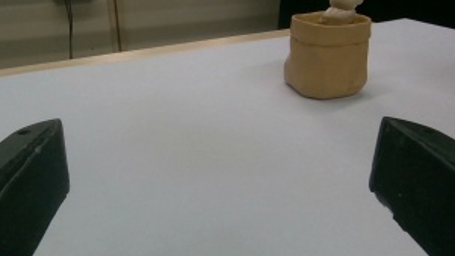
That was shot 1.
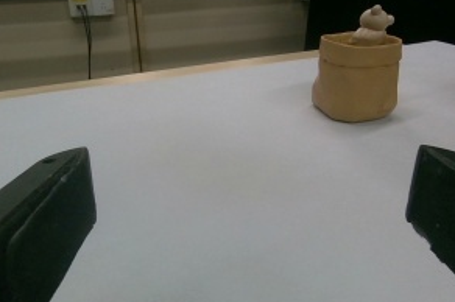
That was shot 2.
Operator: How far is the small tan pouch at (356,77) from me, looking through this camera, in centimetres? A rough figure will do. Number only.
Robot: 32
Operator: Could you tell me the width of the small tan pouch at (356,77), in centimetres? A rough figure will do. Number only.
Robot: 8
